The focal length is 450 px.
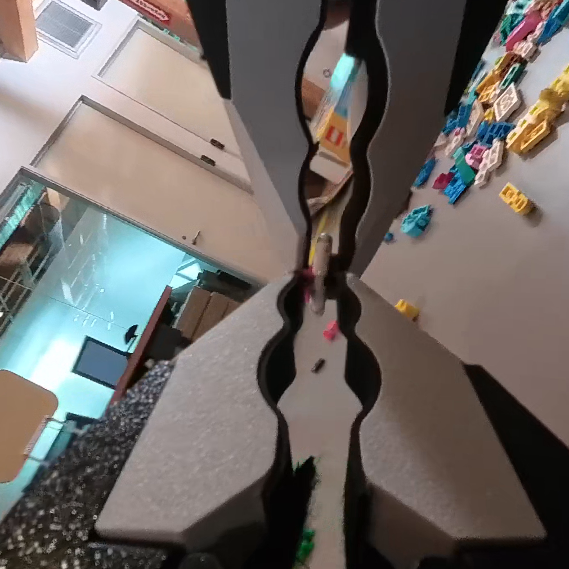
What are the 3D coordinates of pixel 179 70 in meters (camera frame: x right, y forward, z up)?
(-1.093, 5.175, 2.264)

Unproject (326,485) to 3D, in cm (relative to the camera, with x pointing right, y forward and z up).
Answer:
(2.8, 28.2, -13.1)

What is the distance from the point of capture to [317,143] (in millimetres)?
599

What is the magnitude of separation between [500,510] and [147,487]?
2.09 inches

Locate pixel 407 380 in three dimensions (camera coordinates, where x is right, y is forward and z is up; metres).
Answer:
(0.025, 0.088, -0.020)

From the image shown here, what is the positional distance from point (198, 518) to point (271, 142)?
103 mm

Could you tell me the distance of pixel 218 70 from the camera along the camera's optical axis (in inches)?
5.02

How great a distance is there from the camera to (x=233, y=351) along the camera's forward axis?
0.099 meters

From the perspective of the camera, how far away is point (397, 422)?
78 mm

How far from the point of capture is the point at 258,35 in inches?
4.93

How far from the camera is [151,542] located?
6.1 cm

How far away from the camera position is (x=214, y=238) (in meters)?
4.575

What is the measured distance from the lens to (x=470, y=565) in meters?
0.056

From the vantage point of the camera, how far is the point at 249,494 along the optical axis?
0.067 m
